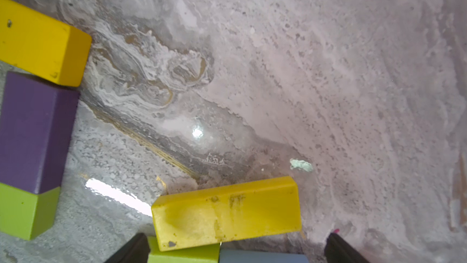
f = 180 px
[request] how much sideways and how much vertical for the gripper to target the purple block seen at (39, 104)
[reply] 10.8 cm left / 5.9 cm up
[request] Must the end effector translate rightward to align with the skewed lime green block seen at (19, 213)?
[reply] no
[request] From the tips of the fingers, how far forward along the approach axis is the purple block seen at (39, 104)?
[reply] 3.4 cm
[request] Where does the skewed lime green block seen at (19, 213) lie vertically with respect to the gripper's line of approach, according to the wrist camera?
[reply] 0.3 cm up
